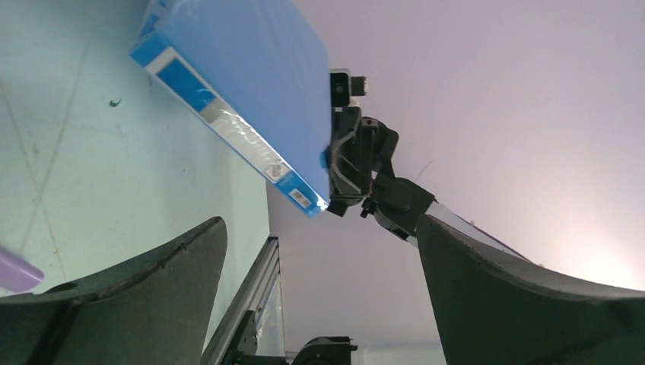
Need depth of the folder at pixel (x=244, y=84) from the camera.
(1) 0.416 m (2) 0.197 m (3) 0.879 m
2
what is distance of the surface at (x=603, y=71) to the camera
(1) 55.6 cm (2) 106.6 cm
1
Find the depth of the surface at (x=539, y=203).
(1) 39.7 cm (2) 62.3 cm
2
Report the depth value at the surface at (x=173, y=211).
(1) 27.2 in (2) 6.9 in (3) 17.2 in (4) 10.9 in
4
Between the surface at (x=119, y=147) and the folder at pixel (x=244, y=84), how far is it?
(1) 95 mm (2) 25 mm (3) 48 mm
1
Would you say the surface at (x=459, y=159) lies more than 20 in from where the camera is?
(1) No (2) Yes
2
